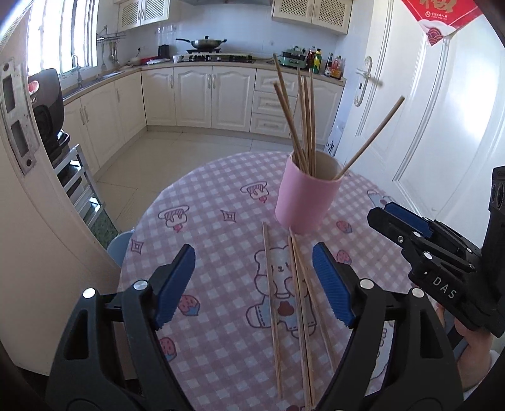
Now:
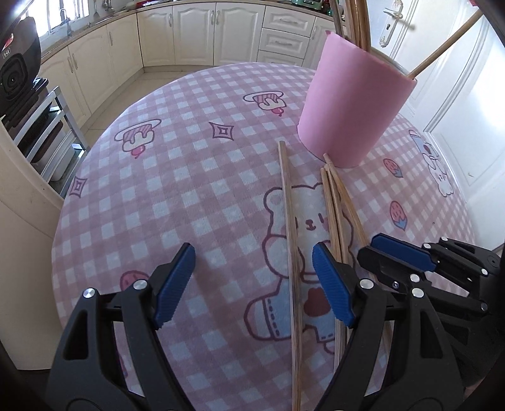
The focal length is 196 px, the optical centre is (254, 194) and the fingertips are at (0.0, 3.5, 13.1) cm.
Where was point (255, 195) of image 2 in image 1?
[249, 254]
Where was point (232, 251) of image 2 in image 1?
[238, 283]
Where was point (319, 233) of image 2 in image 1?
[286, 273]
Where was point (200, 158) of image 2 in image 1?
[217, 234]
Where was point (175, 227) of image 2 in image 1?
[207, 272]
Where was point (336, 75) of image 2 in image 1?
[291, 185]
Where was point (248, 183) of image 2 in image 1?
[245, 248]
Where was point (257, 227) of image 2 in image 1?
[251, 271]
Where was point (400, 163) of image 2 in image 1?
[351, 222]
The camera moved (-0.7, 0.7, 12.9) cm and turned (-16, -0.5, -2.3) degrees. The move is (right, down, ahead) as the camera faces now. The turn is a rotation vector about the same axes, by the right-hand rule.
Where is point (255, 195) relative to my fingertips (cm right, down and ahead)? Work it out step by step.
Same point in image 1: (249, 254)
Lens distortion: small
Corrected for the turn = (249, 254) rotated by (16, 0.5, 2.3) degrees = (250, 197)
Shift in x = 250 - 255 = -5 px, too small to triangulate
Depth ≈ 14.8 cm
Right of the camera = (x - centre x) × depth / focal length = (255 - 254) × 14.8 / 196 = 0.1 cm
Down from the camera = (y - centre y) × depth / focal length = (195 - 194) × 14.8 / 196 = 0.1 cm
Offset = (right, down, depth) - fingertips = (0.1, 0.1, 14.8) - (0.0, 3.5, 13.1) = (0.1, -3.4, 1.7) cm
If I closed now, would that point be between the fingertips? no
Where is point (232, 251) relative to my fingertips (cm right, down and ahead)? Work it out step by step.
Same point in image 1: (238, 283)
Lens distortion: too large to triangulate
Depth ≈ 12.4 cm
Right of the camera = (x - centre x) × depth / focal length = (232 - 254) × 12.4 / 196 = -1.4 cm
Down from the camera = (y - centre y) × depth / focal length = (251 - 194) × 12.4 / 196 = 3.6 cm
Offset = (right, down, depth) - fingertips = (-1.4, 3.6, 12.4) - (0.0, 3.5, 13.1) = (-1.4, 0.1, -0.7) cm
If I closed now, would that point be between the fingertips? yes
